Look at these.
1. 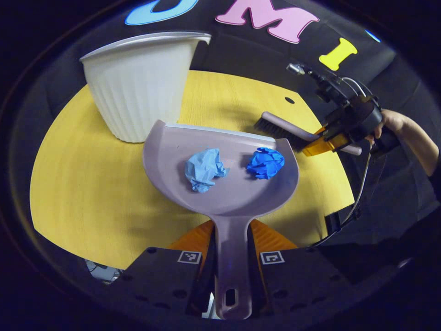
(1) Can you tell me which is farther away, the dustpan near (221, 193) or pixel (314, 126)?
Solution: pixel (314, 126)
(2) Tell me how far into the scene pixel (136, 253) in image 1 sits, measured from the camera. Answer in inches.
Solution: 6.2 inches
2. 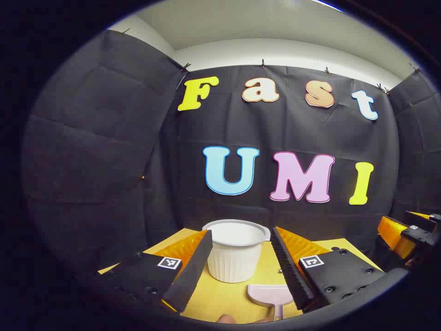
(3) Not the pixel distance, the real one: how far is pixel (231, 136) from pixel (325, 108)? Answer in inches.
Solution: 23.5 inches
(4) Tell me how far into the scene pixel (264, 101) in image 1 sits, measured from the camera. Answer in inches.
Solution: 15.9 inches
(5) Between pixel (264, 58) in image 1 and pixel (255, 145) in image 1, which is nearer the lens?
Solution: pixel (255, 145) in image 1
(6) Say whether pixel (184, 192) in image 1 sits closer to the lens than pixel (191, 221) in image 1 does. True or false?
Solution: true
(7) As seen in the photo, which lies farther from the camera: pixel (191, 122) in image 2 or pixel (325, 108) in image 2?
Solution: pixel (191, 122) in image 2
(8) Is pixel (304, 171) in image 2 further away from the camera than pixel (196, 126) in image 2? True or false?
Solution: false
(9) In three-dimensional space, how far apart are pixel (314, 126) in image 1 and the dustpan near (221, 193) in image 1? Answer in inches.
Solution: 18.2 inches
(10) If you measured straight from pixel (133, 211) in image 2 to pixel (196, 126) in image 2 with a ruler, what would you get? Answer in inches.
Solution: 28.0 inches
